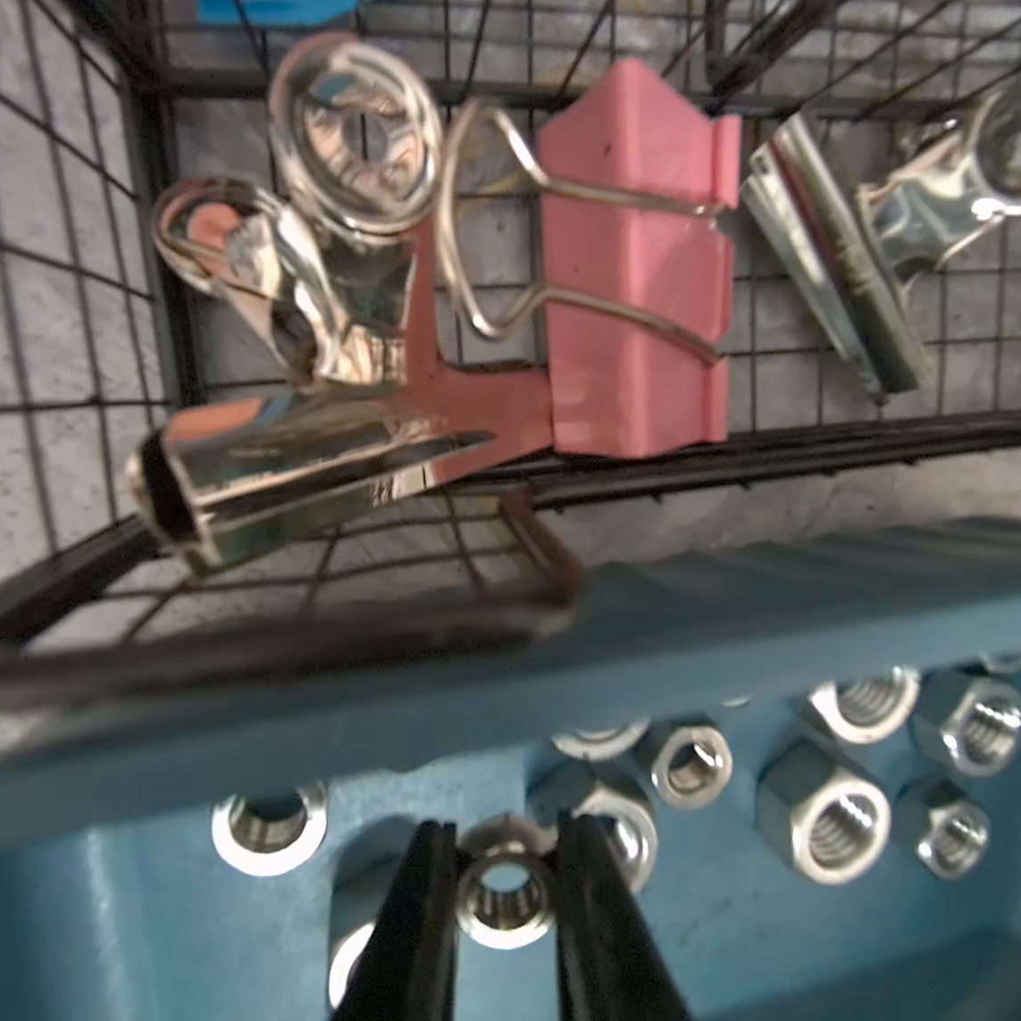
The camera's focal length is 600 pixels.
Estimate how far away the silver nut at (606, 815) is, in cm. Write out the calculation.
Actual size: about 2.5 cm
Endpoints: (549, 773), (656, 853)
Size in pixels = sqrt((656 - 549)^2 + (853 - 773)^2) = 134 px
Distance = focal length * actual size / size in pixels = 600 * 2.5 / 134 = 11.2 cm
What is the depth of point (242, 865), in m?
0.102
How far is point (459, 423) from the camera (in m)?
0.090
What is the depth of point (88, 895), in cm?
10.5
